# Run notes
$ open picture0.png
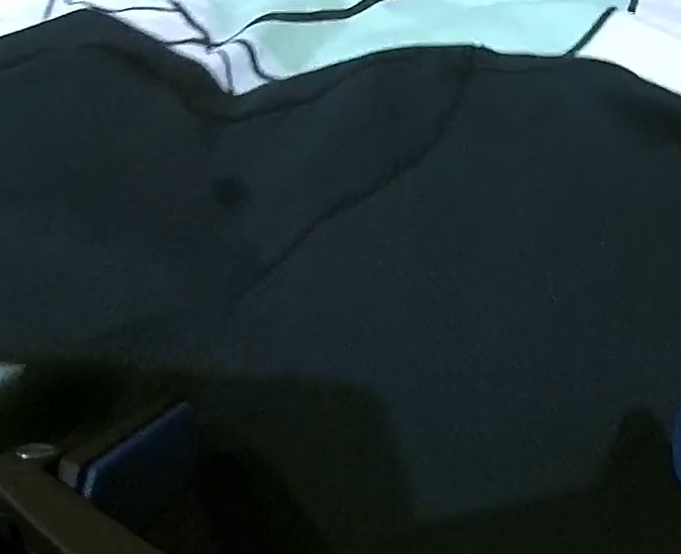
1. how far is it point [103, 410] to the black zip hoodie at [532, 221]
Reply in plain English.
~4.5 inches
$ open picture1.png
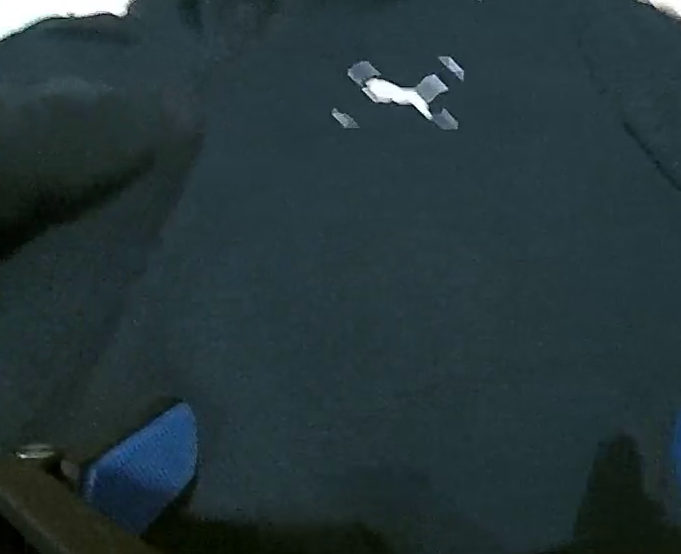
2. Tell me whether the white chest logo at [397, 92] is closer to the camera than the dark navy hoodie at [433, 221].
No
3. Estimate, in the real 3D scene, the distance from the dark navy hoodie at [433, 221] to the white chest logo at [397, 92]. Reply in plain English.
Looks like 3.2 inches.
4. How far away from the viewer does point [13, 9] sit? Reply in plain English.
Close to 18.3 inches.
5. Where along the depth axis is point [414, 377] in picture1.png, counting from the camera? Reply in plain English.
That's 7.3 inches.
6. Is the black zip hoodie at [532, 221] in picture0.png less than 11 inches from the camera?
Yes
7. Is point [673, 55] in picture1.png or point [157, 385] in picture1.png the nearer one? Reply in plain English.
It looks like point [157, 385] in picture1.png is nearer.
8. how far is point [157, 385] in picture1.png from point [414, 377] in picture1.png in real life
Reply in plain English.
Roughly 2.8 inches.
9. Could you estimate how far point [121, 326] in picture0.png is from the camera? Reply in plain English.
Close to 6.1 inches.
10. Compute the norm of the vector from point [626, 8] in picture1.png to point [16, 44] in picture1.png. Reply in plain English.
Just about 12.5 inches.
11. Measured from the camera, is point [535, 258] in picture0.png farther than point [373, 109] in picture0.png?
No
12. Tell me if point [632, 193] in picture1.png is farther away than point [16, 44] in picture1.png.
No
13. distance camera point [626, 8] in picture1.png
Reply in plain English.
11.2 inches.
